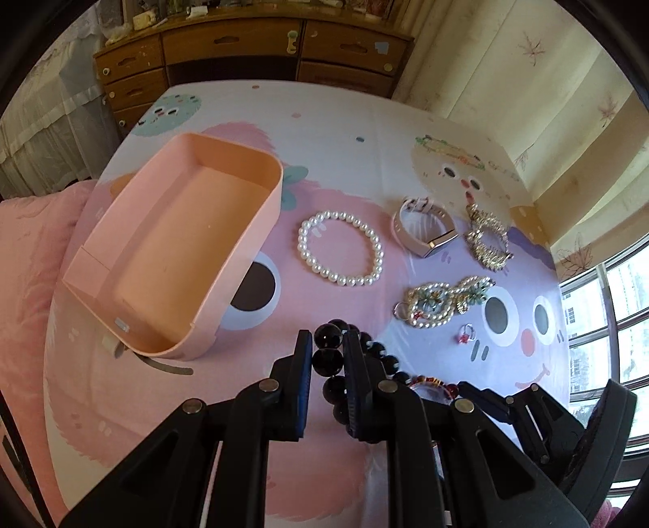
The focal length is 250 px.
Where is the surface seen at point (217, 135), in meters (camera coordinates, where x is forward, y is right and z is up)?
(0.247, -0.127, 0.169)

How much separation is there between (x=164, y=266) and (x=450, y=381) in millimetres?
266

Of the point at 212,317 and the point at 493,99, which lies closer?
the point at 212,317

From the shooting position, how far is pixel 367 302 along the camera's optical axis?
200 mm

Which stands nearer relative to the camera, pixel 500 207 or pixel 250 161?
pixel 250 161

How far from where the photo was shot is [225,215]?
207 mm

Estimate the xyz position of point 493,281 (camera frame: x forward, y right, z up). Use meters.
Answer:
(0.229, 0.187, -0.007)

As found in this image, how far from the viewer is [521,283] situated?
24.1 cm

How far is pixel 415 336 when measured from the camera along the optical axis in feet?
0.64

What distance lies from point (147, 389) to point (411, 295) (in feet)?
0.77

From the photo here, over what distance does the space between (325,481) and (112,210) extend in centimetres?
27.5

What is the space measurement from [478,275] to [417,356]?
11.7 cm

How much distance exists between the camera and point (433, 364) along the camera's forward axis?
0.620ft

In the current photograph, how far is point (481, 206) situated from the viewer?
275mm

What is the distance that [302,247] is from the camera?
0.20 meters

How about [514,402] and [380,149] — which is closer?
[514,402]

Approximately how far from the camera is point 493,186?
301mm

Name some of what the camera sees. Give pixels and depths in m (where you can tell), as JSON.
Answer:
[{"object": "bed", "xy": [37, 271]}, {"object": "pink box", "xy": [175, 252], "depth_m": 0.188}]
